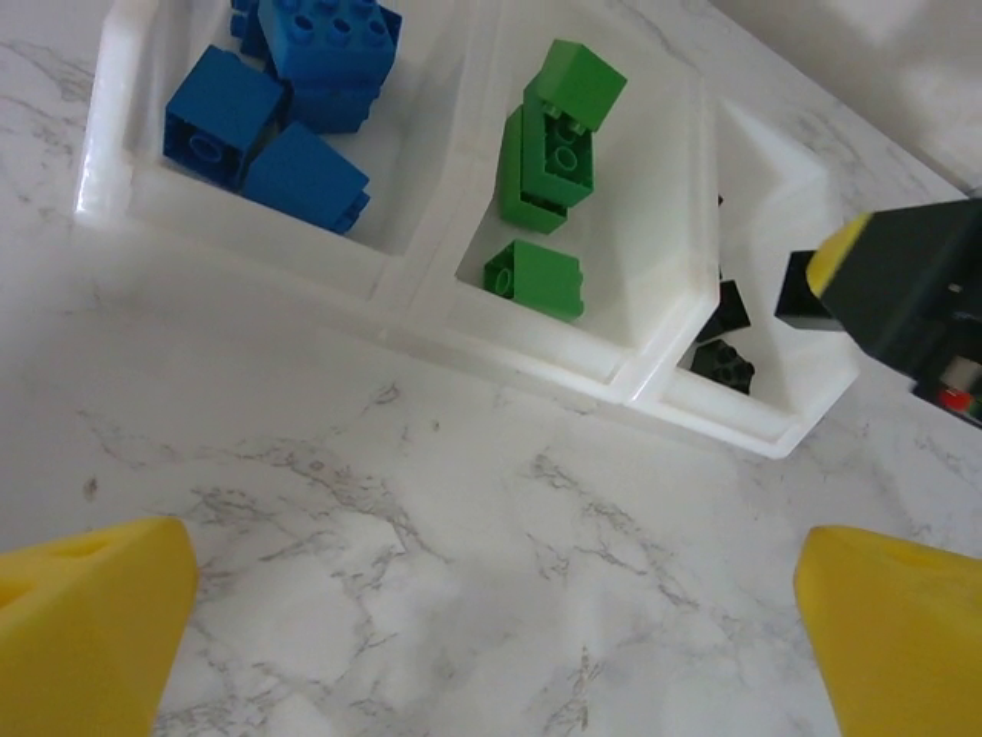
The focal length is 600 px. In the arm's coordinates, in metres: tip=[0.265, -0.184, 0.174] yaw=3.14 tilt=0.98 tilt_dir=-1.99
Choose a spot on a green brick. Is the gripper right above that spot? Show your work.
Green brick: pixel (530, 275)
Going straight down, the gripper lands at: (275, 564)
Error right in the image: about 0.093 m
Error up in the image: about 0.132 m
Image right, in the arm's axes = (cos(yaw), sin(yaw)) = (cos(3.14), sin(3.14)) = (-1.000, 0.002)
Image up, in the arm's axes = (-sin(yaw), cos(yaw)) = (-0.002, -1.000)
Move = error right * image right + error up * image up = 0.093 * (-1.000, 0.002) + 0.132 * (-0.002, -1.000) = (-0.093, -0.132) m
Goal = tip + move = (0.265, -0.184) + (-0.093, -0.132) = (0.172, -0.316) m
Length of the move = sqrt((-0.093)^2 + (-0.132)^2) = 0.161 m
Lined up (within 0.02 m)? 0.161 >= 0.02, so no
